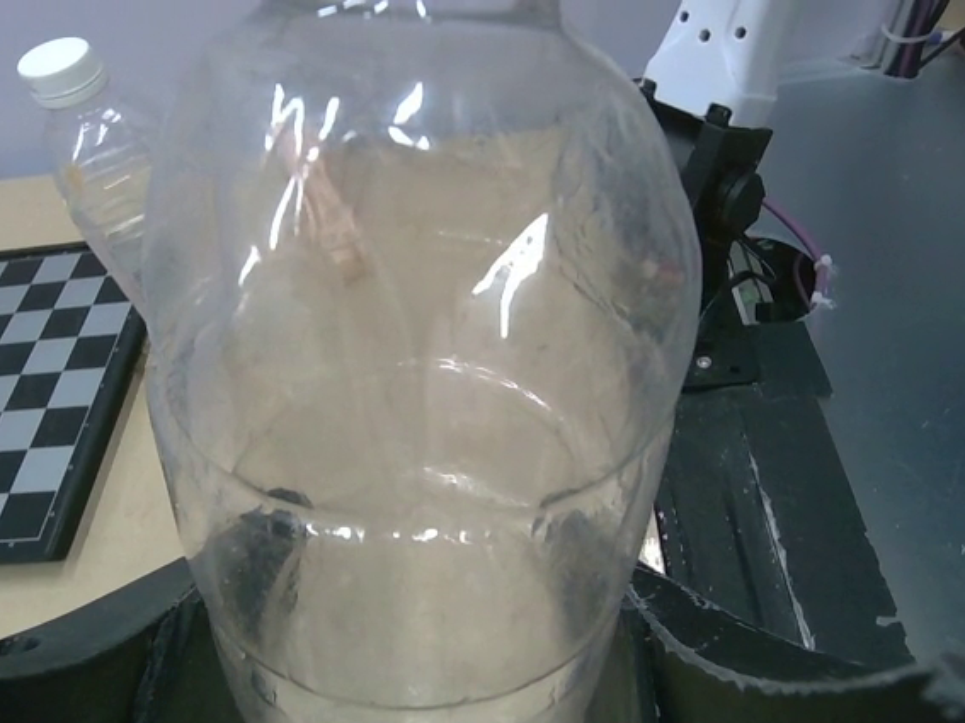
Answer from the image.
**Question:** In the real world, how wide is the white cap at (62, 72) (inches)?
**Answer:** I'd say 1.5 in.

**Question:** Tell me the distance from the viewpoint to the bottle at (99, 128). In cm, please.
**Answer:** It's about 36.1 cm away.

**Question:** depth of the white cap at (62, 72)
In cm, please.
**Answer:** Roughly 33.9 cm from the viewpoint.

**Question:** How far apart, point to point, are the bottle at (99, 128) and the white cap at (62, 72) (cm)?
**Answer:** My estimate is 3.0 cm.

